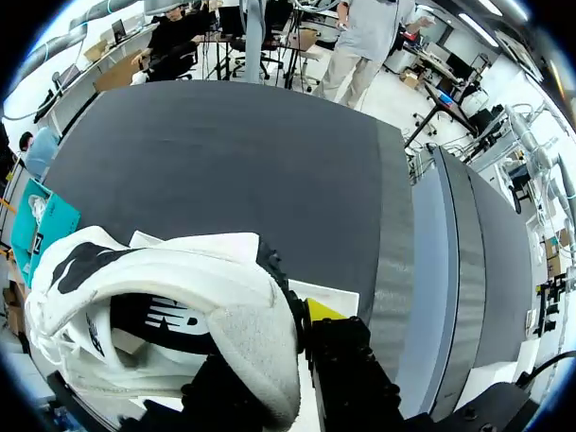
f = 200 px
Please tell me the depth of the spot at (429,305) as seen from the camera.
Around 56.1 centimetres.
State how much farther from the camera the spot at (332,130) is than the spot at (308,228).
14.4 centimetres farther.
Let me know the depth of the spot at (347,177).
Looks like 53.4 centimetres.
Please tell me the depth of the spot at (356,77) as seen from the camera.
Somewhere near 130.8 centimetres.
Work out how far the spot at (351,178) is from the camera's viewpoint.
Estimated at 53.5 centimetres.
